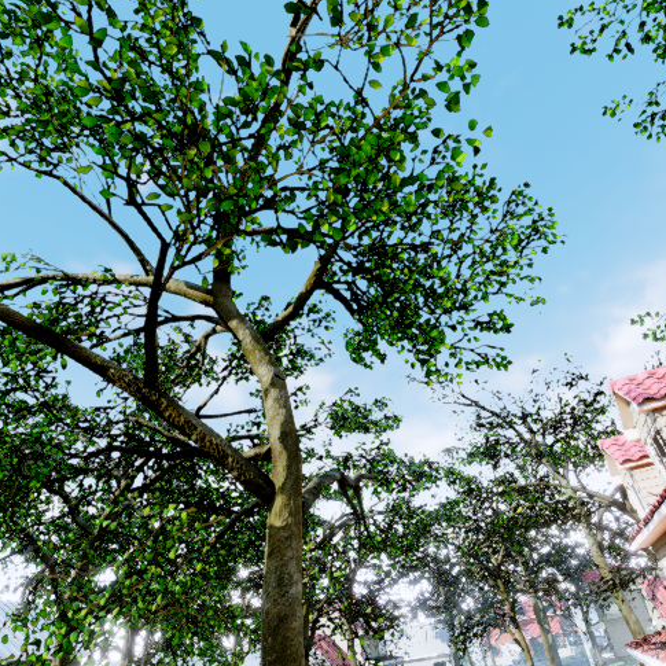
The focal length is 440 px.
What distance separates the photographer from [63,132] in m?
7.14

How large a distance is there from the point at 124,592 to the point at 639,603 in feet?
214

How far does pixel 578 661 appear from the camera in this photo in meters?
56.8

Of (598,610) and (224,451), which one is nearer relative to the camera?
(224,451)

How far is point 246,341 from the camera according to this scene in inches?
264

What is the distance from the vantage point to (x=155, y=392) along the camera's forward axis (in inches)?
217

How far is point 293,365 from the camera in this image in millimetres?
14568

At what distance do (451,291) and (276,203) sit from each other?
4566 millimetres

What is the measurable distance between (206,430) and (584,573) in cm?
6670

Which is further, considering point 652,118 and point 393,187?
point 652,118

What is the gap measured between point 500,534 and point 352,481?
746 inches

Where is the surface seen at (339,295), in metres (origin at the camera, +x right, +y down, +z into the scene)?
(0.13, -0.65, 7.96)

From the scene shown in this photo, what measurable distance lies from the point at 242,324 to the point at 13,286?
20.5ft

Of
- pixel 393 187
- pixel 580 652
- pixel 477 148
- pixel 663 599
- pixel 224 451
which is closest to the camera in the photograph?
pixel 477 148

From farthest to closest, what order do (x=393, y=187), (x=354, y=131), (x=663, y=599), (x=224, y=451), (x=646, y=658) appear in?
(x=663, y=599) > (x=646, y=658) > (x=354, y=131) > (x=224, y=451) > (x=393, y=187)

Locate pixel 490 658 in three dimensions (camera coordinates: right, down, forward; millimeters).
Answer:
(26974, 55579, 72017)

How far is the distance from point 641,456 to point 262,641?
14.3m

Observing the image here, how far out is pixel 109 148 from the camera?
26.7 feet

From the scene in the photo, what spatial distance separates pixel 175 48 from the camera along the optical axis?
3.74m

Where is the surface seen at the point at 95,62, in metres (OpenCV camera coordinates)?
(-1.91, -2.18, 3.70)

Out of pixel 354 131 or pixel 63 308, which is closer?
pixel 354 131

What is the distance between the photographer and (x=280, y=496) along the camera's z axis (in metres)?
5.18

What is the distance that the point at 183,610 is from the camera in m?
11.0
